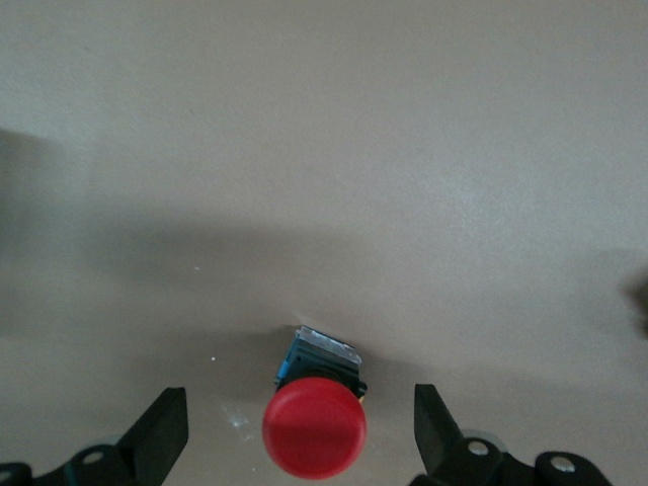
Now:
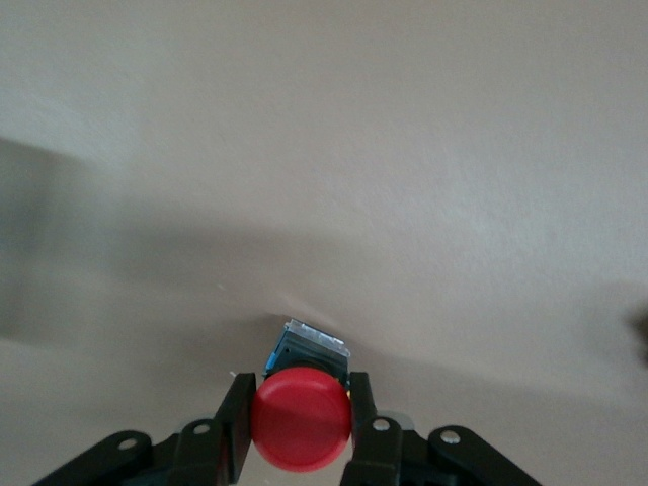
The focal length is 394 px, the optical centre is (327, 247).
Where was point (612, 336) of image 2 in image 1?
[608, 306]
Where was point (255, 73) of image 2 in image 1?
[224, 43]
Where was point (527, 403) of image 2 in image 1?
[522, 379]
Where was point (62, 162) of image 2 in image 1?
[24, 145]
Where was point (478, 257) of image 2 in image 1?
[466, 229]
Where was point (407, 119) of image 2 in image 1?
[386, 86]
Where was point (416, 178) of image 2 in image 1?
[398, 148]
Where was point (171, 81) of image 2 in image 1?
[136, 54]
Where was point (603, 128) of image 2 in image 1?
[593, 87]
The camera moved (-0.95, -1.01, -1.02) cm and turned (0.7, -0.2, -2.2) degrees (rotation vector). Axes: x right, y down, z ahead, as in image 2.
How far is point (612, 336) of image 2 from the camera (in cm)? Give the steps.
Same point in image 1: (608, 306)
Lens distortion: small
Corrected for the turn = (608, 306) rotated by (-0.7, 0.2, 2.2) degrees = (608, 322)
Parallax in y = 322 - 336 = -14 px
Pixels from centre = 322 - 247 = 75 px
Depth = (focal length · move down - pixels from centre · move ahead) / parallax = (394 · (-1.01) - 75 · (-1.02)) / (-14) = (-397.94 - (-76.5)) / (-14) = -321.44 / (-14) = 23.0 cm
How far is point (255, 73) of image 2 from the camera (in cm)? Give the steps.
Same point in image 1: (224, 43)
Lens distortion: small
Corrected for the turn = (224, 43) rotated by (-0.7, 0.2, 2.2) degrees = (234, 45)
Parallax in y = 45 - 73 = -28 px
Pixels from centre = 45 - 247 = -202 px
Depth = (focal length · move down - pixels from centre · move ahead) / parallax = (394 · (-1.01) - (-202) · (-1.02)) / (-28) = (-397.94 - 206.04) / (-28) = -603.98 / (-28) = 21.6 cm
